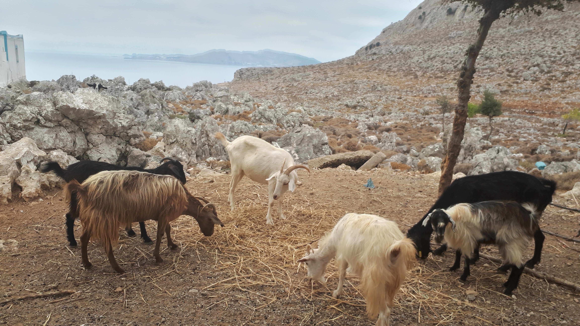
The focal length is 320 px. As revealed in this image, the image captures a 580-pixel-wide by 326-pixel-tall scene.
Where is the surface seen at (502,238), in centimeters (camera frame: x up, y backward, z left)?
(-97, -404, -271)

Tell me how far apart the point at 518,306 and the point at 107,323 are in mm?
4701

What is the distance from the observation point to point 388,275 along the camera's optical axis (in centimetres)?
326

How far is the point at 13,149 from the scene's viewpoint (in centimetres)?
723

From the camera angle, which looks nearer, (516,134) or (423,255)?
(423,255)

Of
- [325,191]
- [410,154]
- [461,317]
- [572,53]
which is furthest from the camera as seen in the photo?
[572,53]

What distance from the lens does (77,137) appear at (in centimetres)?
923

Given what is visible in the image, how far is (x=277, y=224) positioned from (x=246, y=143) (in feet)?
5.91

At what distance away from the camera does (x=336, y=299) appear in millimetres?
3955

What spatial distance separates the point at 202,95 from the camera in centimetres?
4322

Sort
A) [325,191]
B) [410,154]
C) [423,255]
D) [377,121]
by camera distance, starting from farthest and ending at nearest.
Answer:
[377,121], [410,154], [325,191], [423,255]

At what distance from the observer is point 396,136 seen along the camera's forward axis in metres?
24.8

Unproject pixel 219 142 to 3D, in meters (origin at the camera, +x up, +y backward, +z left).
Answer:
(0.91, -13.75, 3.07)

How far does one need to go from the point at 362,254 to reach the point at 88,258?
3835mm

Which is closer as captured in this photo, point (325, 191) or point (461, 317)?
point (461, 317)

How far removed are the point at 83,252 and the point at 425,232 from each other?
4.79 m

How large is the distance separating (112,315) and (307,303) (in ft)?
7.23

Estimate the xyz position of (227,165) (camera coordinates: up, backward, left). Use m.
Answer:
(-0.11, -11.83, 2.34)

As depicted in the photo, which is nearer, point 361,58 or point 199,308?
point 199,308

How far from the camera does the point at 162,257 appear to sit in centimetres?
490

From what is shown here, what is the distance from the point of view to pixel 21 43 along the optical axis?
95.6 feet

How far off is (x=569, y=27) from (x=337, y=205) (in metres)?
69.5

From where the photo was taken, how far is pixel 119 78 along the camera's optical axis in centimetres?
3994
